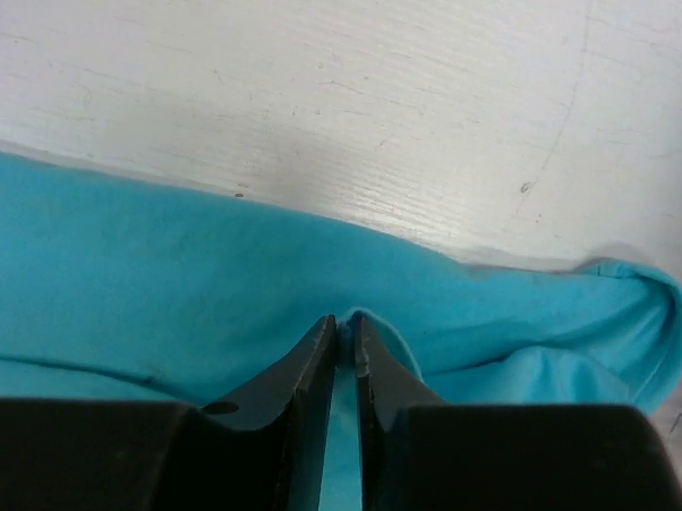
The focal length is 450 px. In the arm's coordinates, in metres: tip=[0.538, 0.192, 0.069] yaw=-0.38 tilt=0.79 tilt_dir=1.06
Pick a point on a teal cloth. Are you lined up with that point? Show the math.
Teal cloth: at (144, 291)
Going straight down, the gripper lands at: (336, 310)
Error right in the picture ≈ -0.075 m
Error up in the picture ≈ 0.008 m
Picture right, in the arm's axes = (cos(yaw), sin(yaw)) = (cos(-0.38), sin(-0.38)) = (0.929, -0.371)
Picture up, in the arm's axes = (-sin(yaw), cos(yaw)) = (0.371, 0.929)
Move = error right × picture right + error up × picture up = -0.075 × (0.929, -0.371) + 0.008 × (0.371, 0.929) = (-0.067, 0.035) m
Goal = tip + move = (0.538, 0.192) + (-0.067, 0.035) = (0.471, 0.227) m
Distance to move = √((-0.067)² + 0.035²) = 0.076 m
Lined up (within 0.02 m)? 0.076 ≥ 0.02, so no
